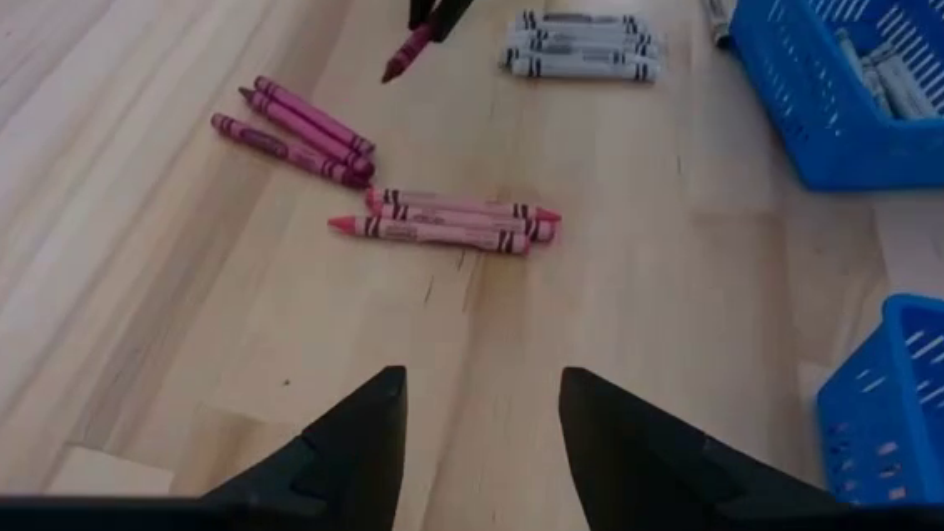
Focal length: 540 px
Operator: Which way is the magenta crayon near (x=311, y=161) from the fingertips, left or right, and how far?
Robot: 7.3 cm to the left
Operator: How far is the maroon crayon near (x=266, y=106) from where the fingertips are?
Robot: Roughly 23.1 cm
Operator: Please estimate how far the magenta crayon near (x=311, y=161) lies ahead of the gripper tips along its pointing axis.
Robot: Roughly 17.4 cm
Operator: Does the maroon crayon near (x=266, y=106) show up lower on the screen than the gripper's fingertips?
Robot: No
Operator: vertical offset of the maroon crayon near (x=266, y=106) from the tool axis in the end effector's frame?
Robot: 5.5 cm up
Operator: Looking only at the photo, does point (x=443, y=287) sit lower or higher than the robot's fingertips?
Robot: Higher
